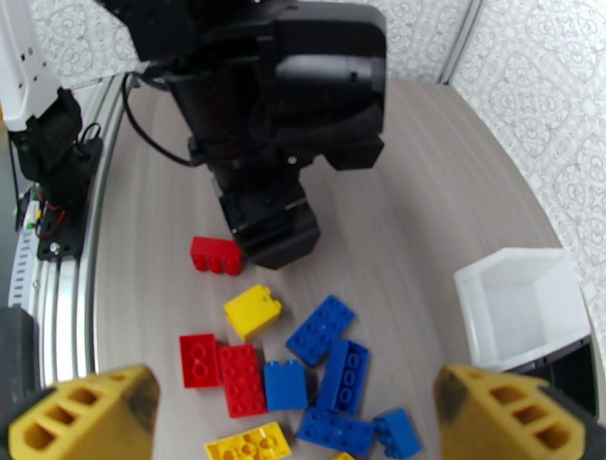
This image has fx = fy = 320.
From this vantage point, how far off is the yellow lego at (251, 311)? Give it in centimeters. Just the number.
26.1
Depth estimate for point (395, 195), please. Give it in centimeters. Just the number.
39.7
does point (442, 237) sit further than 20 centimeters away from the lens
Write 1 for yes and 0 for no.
1
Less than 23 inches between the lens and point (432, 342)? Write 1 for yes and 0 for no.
1
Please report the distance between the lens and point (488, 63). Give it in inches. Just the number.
21.2
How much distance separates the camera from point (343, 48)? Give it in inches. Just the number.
4.8
